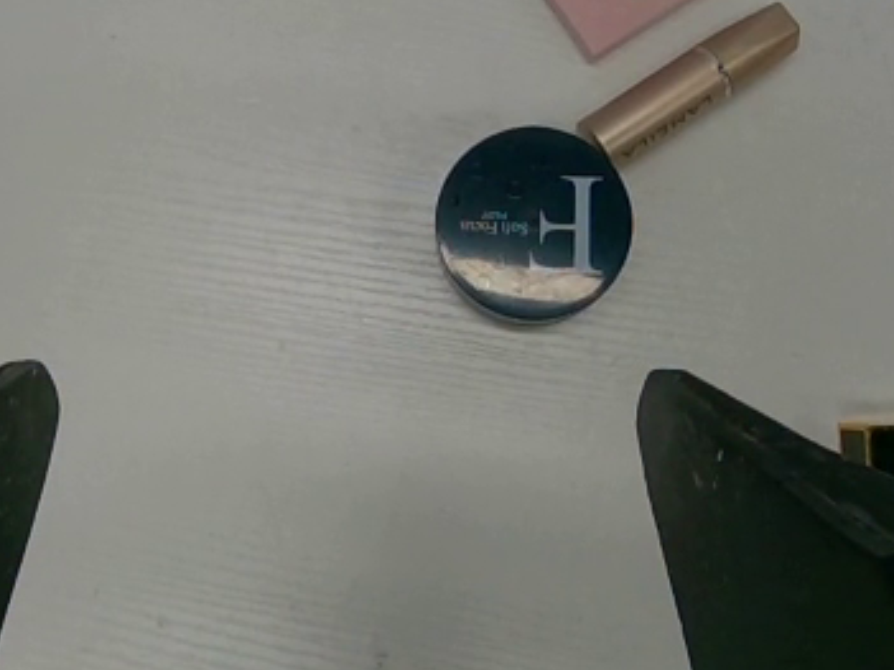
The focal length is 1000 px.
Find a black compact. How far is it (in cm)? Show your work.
Pixel: (536, 225)
Edge pixels: (436, 225), (630, 225)
Apparent size = 630 − 436 = 194 px
True size ≈ 6.2 cm
Depth = focal length × true size ÷ apparent size = 1000 × 6.2 ÷ 194 = 32.0 cm
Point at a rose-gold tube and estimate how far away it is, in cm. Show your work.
Pixel: (762, 39)
Edge pixels: (600, 144), (794, 18)
Apparent size = √((794 − 600)² + (144 − 18)²) = 231 px
True size ≈ 7.8 cm
Depth = focal length × true size ÷ apparent size = 1000 × 7.8 ÷ 231 = 33.8 cm
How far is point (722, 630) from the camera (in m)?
0.12
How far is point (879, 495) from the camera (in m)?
0.09
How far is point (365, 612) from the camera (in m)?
0.33
